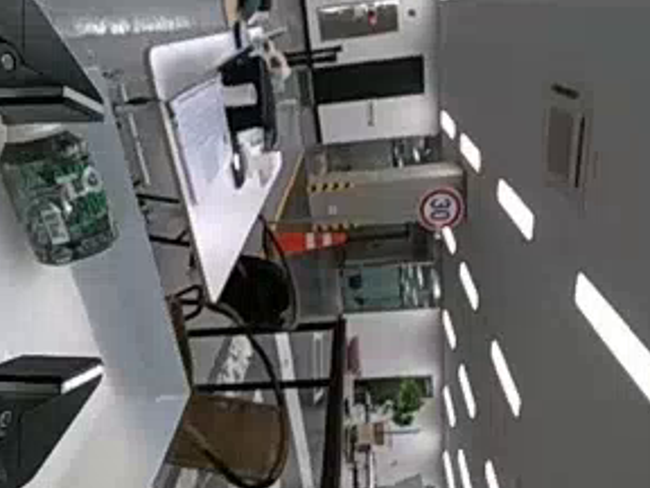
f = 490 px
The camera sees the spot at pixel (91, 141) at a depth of 39.8 cm.
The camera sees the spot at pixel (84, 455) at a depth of 47.5 cm.
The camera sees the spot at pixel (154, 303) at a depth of 47.2 cm.
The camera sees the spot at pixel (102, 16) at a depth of 258.0 cm.
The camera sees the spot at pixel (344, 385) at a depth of 180.6 cm.
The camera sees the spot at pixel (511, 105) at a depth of 547.3 cm.
